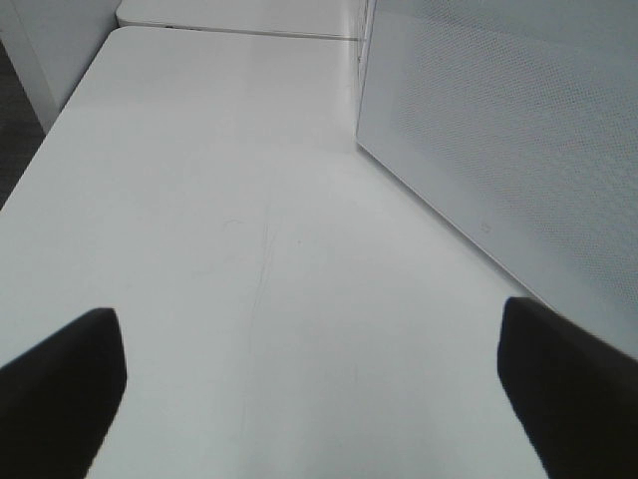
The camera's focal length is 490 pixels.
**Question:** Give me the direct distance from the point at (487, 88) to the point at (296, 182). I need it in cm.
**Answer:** ~21.5 cm

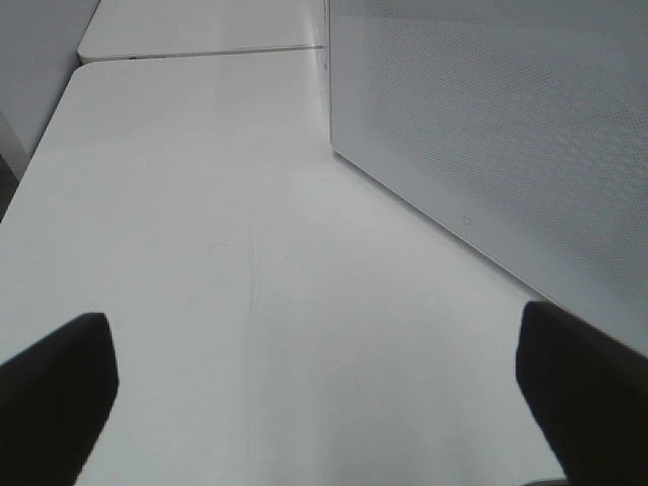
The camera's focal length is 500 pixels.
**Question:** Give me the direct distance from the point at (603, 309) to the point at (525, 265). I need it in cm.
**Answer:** ~6.4 cm

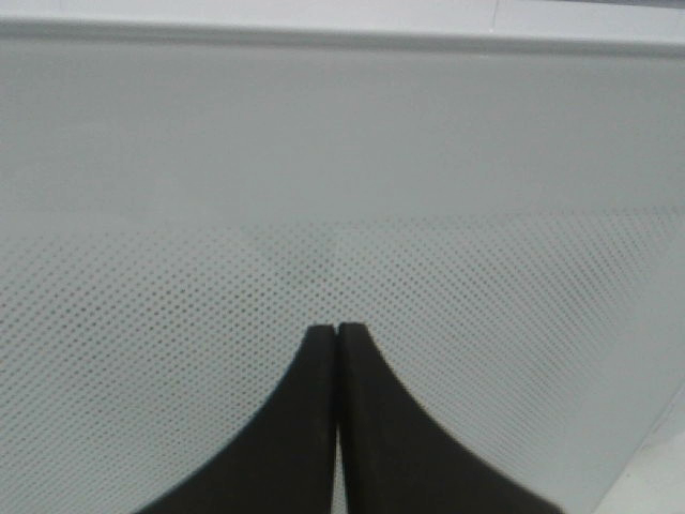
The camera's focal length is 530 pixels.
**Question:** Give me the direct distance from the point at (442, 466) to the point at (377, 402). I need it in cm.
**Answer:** ~1.9 cm

